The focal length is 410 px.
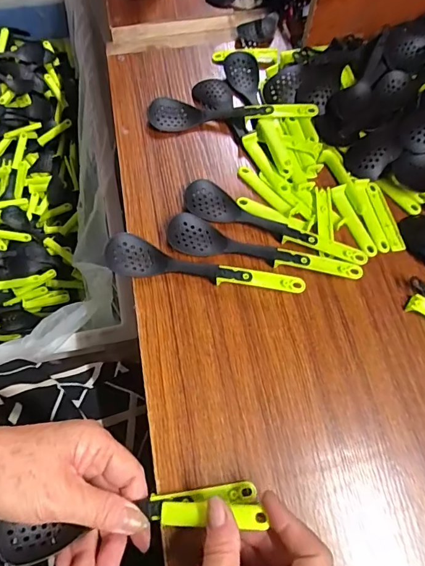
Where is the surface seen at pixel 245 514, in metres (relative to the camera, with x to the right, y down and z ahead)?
(0.022, 0.153, 0.278)

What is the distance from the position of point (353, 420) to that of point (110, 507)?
19.2 cm

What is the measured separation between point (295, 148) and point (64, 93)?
622 mm

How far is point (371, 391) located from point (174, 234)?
0.22 metres

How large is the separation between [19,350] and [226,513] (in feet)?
1.21

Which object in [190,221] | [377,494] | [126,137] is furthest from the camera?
[126,137]

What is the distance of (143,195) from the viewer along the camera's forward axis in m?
0.41

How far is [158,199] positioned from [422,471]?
32.3 centimetres

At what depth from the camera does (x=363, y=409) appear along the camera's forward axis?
339 millimetres

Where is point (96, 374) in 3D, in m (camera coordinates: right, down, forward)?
(-0.138, 0.108, 0.488)

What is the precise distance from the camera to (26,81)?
0.81 meters

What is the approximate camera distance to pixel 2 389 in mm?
416

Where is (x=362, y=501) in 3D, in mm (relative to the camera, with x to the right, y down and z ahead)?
(111, 162, 315)

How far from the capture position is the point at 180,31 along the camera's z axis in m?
0.51

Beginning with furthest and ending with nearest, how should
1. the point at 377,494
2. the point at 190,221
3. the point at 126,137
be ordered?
the point at 126,137
the point at 190,221
the point at 377,494

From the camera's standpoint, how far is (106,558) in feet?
0.92

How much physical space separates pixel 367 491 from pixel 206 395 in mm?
137

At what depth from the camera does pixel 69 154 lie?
0.84 m

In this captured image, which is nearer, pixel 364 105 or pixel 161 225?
pixel 161 225

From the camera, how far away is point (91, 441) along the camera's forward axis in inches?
11.34

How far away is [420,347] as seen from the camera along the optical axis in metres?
0.36

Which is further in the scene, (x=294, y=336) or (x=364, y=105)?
(x=364, y=105)

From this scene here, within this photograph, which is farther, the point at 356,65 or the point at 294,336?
the point at 356,65
